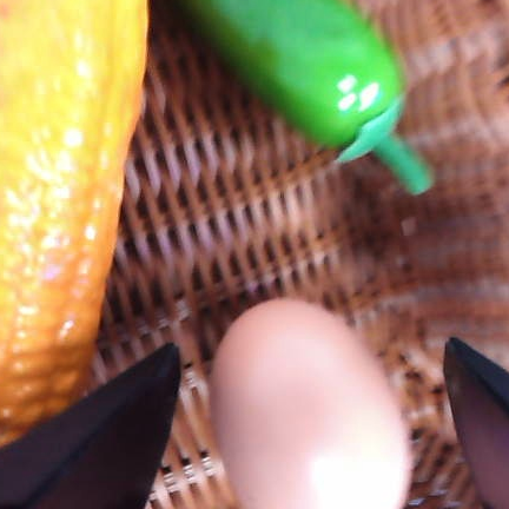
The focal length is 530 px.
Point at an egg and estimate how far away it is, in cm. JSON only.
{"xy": [311, 431], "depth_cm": 11.3}
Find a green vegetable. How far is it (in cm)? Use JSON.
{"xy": [301, 46], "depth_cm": 12.3}
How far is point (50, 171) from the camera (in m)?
0.10
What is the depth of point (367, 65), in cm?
12.4
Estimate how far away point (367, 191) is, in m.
0.16
